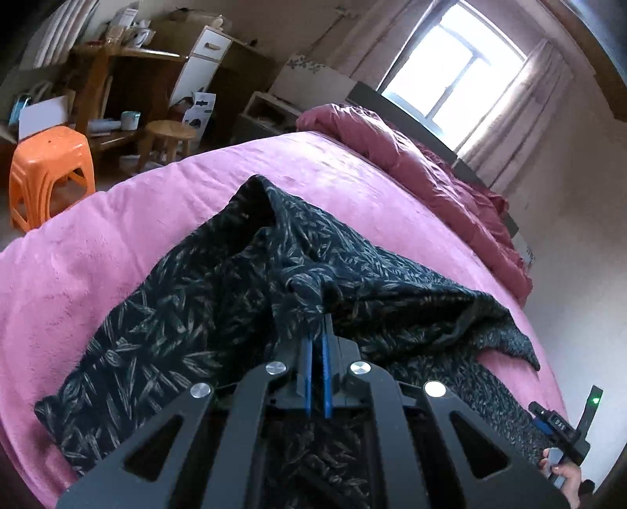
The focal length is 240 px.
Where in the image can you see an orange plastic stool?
[51, 165]

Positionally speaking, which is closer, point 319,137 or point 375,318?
point 375,318

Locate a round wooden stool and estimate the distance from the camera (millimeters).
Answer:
(171, 133), 747 millimeters

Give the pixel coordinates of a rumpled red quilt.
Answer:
(430, 184)

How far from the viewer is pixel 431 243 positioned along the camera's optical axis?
0.489m

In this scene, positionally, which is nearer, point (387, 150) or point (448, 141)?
point (387, 150)

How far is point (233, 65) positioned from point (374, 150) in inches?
48.77

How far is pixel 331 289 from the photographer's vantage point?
0.460 feet

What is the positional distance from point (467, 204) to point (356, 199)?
123.4 centimetres

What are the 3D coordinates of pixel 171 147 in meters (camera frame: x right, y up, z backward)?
(-0.576, 0.474, -0.777)

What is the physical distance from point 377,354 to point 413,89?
204.9cm

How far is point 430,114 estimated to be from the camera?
1511 mm

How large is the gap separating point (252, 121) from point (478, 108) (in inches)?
68.56

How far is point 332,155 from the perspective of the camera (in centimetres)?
58.1

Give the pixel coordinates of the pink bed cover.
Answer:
(98,242)

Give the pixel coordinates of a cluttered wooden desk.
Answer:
[118, 67]

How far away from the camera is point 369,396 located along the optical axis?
6.6cm

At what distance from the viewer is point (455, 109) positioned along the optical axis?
4.603 ft

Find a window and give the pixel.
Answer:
(450,63)

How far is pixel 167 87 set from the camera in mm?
738

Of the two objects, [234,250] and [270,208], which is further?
[270,208]

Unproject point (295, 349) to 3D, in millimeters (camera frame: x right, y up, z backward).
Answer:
(-7, -34, -92)

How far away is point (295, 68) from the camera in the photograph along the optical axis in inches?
52.10
